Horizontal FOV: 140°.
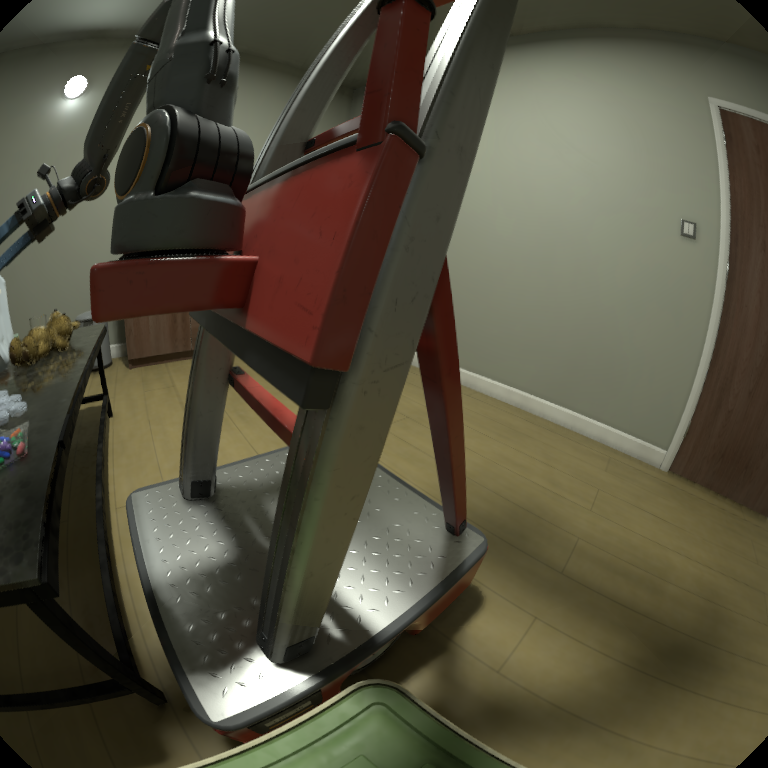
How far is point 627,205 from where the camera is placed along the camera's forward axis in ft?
3.457

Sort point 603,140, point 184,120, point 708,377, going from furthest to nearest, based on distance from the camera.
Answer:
1. point 603,140
2. point 708,377
3. point 184,120

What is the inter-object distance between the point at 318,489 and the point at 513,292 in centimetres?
173.5

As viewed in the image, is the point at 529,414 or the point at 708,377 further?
the point at 529,414

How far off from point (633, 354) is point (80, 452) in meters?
2.469

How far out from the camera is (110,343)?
1678mm

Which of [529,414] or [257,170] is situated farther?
[529,414]

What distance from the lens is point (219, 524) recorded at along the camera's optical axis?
0.494 meters

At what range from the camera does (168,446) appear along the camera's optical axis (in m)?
0.966

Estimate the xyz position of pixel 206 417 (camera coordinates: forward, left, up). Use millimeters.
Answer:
(507, 323, -61)

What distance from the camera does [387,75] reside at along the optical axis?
0.145 m

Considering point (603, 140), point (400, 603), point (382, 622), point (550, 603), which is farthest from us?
point (603, 140)

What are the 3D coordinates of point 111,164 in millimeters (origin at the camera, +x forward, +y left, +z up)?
(1192, 1889, 1522)

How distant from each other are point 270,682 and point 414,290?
0.475m

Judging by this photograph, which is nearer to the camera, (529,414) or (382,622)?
(382,622)

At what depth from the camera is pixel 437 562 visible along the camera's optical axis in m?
0.488

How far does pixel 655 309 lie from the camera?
1086 mm

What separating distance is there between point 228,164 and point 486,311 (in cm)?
176.6

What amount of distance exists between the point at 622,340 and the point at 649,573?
3.622ft

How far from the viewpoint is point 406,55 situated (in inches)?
5.46

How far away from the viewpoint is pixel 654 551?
2.156ft

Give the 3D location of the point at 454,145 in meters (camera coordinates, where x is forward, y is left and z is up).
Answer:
(0.198, -0.057, 0.192)
